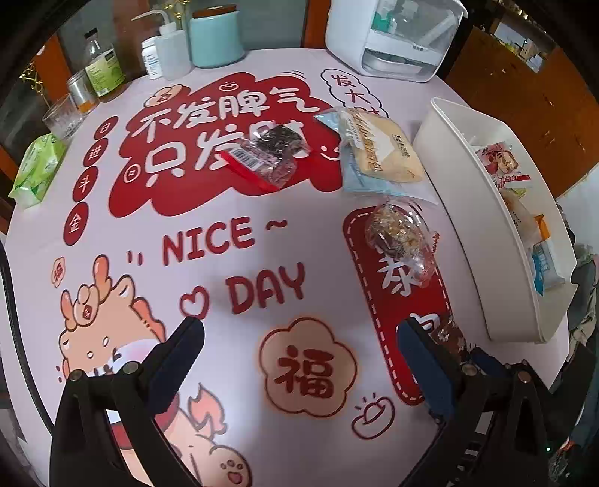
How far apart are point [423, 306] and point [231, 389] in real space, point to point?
7.7 inches
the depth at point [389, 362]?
7.2 inches
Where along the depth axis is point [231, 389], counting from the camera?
6.4 inches
